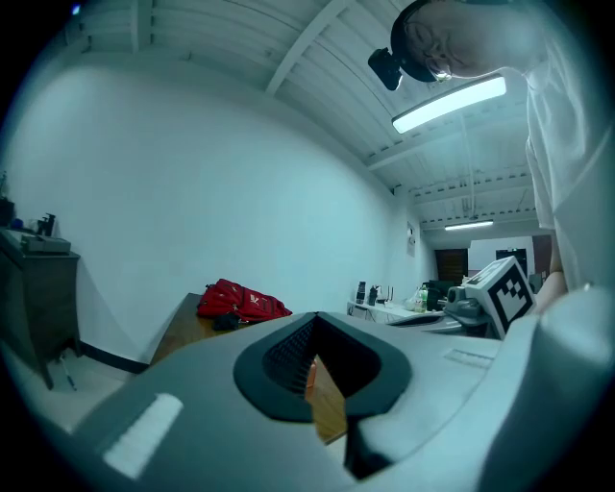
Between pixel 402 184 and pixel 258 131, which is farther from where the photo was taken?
pixel 402 184

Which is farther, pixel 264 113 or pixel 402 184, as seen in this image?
pixel 402 184

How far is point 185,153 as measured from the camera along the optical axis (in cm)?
72.7

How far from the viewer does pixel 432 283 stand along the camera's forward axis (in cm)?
246.4

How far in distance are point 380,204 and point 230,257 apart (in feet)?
7.161

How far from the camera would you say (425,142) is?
1268 millimetres

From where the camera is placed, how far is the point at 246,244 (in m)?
0.985

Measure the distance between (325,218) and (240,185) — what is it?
0.822m

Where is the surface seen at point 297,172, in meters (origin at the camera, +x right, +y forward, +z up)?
(-0.116, 1.256, 0.671)

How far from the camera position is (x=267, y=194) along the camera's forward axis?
1.086m

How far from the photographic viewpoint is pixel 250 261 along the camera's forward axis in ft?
3.263

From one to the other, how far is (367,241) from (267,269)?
4.435 feet

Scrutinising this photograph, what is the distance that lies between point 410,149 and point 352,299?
204.4 centimetres

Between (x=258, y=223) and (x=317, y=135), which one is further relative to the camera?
(x=317, y=135)

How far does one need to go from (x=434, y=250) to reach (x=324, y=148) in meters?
5.615

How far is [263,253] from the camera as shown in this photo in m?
1.057

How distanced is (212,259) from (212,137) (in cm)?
91.6

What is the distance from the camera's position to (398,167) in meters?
2.032

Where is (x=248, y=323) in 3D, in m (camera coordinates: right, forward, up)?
(-0.287, 0.599, -0.367)

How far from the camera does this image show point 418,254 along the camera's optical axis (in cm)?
262.0

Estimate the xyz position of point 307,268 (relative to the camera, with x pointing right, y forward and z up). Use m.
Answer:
(-0.026, 1.273, -0.211)

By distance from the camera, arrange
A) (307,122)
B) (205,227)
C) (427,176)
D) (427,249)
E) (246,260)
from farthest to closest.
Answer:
(427,249) → (427,176) → (307,122) → (246,260) → (205,227)

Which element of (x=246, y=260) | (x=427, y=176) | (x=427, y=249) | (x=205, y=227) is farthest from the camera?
(x=427, y=249)
